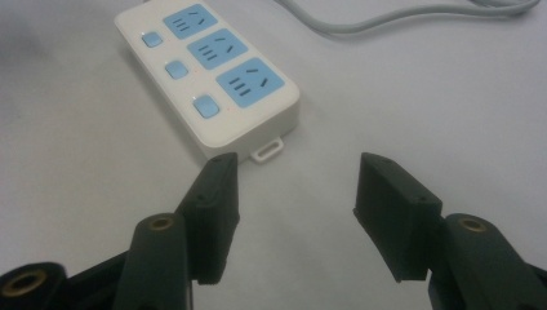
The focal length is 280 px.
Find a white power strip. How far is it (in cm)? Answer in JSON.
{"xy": [232, 97], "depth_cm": 17.6}
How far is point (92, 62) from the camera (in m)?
0.242
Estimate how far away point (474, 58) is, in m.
0.227
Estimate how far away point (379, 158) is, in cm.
9.4
